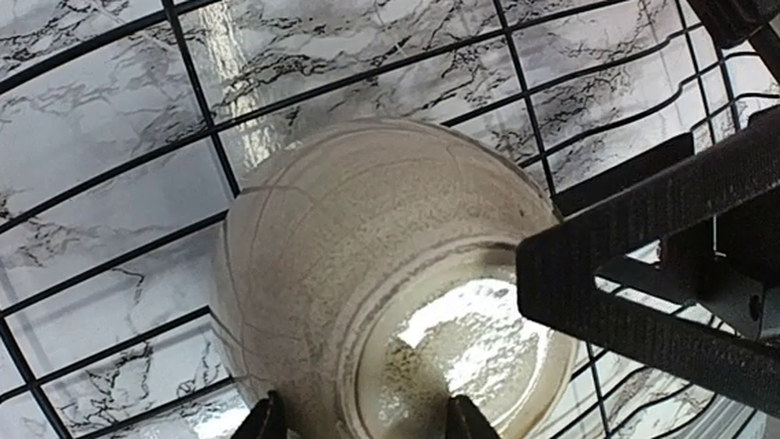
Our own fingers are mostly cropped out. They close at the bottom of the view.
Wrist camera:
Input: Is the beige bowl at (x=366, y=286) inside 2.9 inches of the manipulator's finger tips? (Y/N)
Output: Y
